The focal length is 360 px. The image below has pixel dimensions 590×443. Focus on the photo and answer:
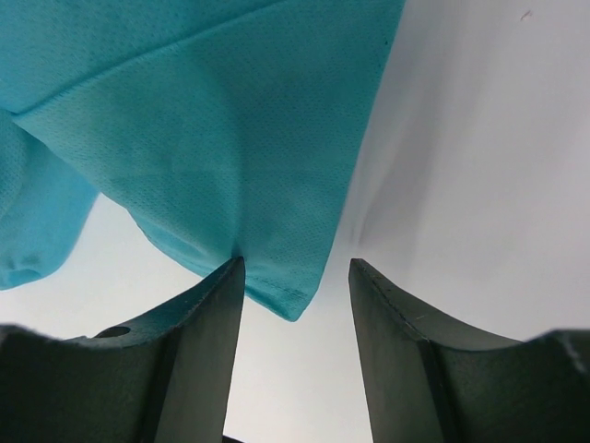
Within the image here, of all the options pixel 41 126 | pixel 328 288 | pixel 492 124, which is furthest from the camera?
pixel 328 288

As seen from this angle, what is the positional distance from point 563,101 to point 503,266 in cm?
6.4

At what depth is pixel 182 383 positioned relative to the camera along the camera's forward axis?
0.072m

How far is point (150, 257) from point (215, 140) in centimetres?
11.3

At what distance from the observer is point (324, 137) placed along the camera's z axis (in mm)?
113

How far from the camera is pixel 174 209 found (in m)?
0.116

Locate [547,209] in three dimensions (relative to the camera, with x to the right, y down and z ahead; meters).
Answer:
(0.089, -0.005, 0.128)

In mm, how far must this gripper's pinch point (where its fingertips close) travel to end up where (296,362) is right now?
82

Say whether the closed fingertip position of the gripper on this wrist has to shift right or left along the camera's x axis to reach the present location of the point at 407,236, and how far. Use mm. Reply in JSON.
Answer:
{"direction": "right", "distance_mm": 45}

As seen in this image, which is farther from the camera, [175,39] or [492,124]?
[492,124]

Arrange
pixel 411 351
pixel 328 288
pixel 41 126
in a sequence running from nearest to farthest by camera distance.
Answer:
pixel 411 351 < pixel 41 126 < pixel 328 288

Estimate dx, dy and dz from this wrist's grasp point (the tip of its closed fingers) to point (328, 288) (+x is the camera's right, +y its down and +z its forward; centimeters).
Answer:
(1.5, 1.4, 2.3)

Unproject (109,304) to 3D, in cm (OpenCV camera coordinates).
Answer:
(-11.9, 5.0, 22.4)

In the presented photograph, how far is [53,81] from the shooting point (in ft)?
0.275

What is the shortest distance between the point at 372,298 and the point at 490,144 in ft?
0.227

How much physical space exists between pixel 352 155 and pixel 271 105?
0.108 feet

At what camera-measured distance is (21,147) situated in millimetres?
138

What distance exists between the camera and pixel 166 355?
6.4 cm

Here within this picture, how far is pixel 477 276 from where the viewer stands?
14.8 centimetres

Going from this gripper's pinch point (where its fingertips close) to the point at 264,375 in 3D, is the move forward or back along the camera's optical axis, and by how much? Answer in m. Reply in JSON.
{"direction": "forward", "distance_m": 0.069}

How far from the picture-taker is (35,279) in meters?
0.216

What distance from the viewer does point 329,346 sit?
191 mm

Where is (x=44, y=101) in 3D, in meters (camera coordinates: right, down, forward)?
(-0.061, -0.029, 0.086)

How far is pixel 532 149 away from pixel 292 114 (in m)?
0.082

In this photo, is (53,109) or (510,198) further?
(510,198)

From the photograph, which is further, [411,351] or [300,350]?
[300,350]

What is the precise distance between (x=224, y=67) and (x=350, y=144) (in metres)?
0.046
